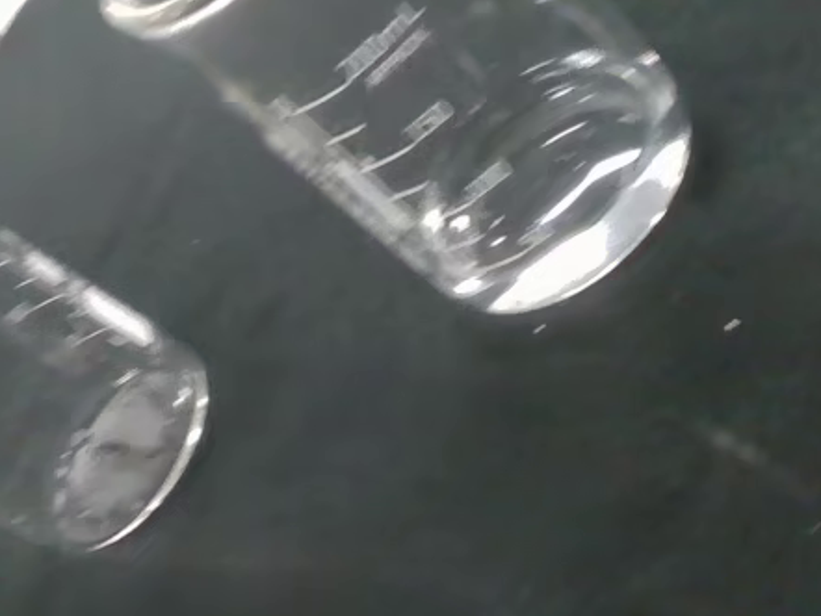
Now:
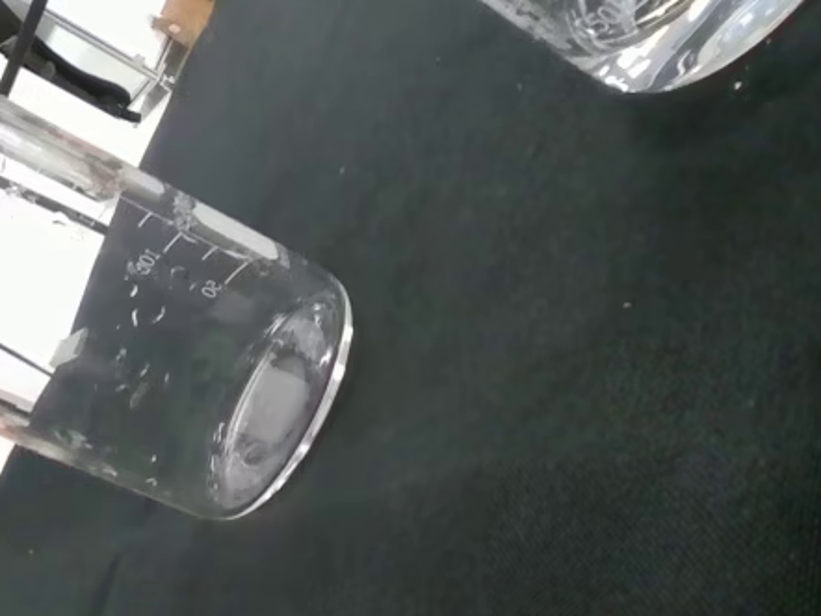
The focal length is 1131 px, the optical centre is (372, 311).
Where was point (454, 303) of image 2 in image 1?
[303, 416]
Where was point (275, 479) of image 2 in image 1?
[124, 524]
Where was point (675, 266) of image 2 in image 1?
[481, 454]
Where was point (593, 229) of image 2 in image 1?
[423, 399]
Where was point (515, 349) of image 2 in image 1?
[353, 477]
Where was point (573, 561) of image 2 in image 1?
out of view
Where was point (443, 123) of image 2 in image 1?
[300, 241]
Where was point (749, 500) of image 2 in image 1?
out of view
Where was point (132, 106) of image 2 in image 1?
out of view
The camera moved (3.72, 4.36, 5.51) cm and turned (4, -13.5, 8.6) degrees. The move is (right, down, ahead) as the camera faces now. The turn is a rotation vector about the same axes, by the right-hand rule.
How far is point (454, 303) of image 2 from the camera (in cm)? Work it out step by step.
Match in image 1: (303, 416)
Lens distortion: small
Corrected for the turn = (303, 416) rotated by (-4, 13.5, -8.6) degrees = (594, 488)
Shift in y = 488 - 303 = 185 px
Pixels from centre = 488 - 311 = 177 px
Depth = (focal length * move down - pixels from centre * move ahead) / shift = (1131 * 4.36 - 177 * 5.51) / 185 = (4931.16 - 975.27) / 185 = 3955.89 / 185 = 21.4 cm
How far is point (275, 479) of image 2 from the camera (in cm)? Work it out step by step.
Match in image 1: (124, 524)
Lens distortion: small
Corrected for the turn = (124, 524) rotated by (-4, 13.5, -8.6) degrees = (432, 617)
Shift in x = 432 - 275 = 157 px
Pixels from centre = 432 - 372 = 60 px
Depth = (focal length * move right - pixels from centre * move ahead) / shift = (1131 * 3.72 - 60 * 5.51) / 157 = (4207.32 - 330.6) / 157 = 3876.72 / 157 = 24.7 cm
